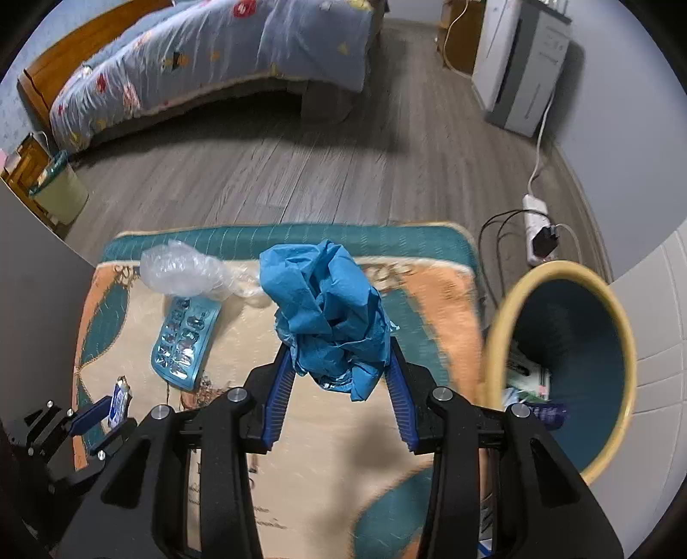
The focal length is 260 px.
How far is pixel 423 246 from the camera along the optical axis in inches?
9.87

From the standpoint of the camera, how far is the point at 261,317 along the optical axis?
0.245 m

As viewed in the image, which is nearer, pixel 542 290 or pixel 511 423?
pixel 511 423

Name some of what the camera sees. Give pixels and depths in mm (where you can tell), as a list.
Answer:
- white appliance [524,60]
- yellow-rimmed teal trash bin [571,370]
- mat [430,301]: 233 mm
- blister pack [186,342]: 228 mm
- power strip [537,228]
- blue quilt [206,65]

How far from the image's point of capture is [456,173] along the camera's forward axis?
2.107 ft

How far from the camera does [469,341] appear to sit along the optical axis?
0.714 feet

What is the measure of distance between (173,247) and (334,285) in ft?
0.694

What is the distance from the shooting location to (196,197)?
0.645 m

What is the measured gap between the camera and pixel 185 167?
2.330 ft

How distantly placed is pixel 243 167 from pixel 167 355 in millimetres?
621

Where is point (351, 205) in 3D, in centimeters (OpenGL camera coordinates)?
(2.5, 17.7, -59.8)

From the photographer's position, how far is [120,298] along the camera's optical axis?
0.847ft

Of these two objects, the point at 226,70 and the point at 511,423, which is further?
the point at 226,70

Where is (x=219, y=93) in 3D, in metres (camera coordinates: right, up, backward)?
(-0.408, 0.634, -0.652)

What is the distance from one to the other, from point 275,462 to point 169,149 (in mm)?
1084

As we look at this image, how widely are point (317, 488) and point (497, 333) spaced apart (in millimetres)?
205

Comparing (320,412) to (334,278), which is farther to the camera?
(320,412)

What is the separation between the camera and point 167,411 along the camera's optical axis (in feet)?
0.206
